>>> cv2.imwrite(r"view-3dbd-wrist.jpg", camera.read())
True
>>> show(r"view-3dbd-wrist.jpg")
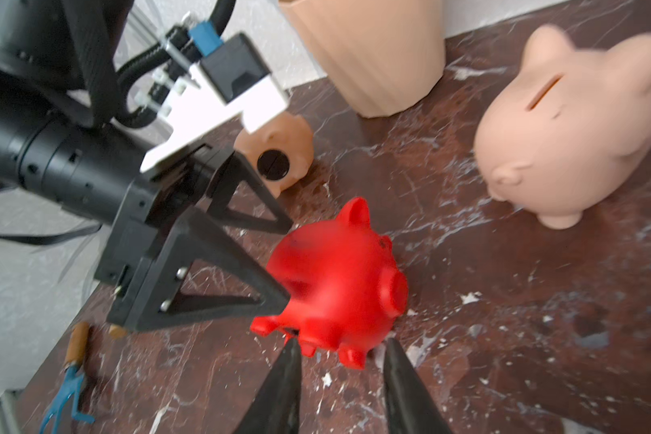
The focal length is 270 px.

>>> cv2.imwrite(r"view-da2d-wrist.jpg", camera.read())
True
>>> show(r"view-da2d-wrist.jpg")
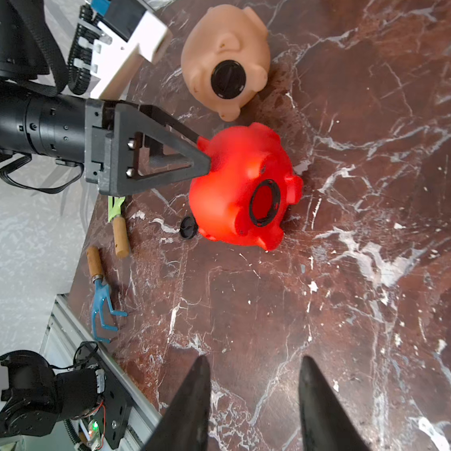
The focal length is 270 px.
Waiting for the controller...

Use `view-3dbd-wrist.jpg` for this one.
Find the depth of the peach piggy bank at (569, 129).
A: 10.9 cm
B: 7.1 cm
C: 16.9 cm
C
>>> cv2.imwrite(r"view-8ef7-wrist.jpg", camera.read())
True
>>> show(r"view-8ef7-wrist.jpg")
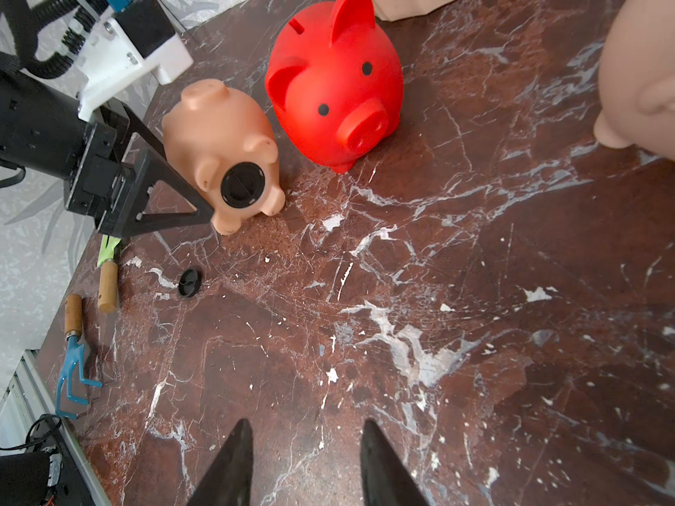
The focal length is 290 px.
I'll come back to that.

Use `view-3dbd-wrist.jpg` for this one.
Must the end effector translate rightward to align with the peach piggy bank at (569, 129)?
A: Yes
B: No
A
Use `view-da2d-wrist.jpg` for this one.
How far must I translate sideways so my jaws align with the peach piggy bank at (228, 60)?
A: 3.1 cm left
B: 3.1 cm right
A
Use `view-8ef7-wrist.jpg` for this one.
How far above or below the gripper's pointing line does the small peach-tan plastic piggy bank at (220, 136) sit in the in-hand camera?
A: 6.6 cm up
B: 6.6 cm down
A
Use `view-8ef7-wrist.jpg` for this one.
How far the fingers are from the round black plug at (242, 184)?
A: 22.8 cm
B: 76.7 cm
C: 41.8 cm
A
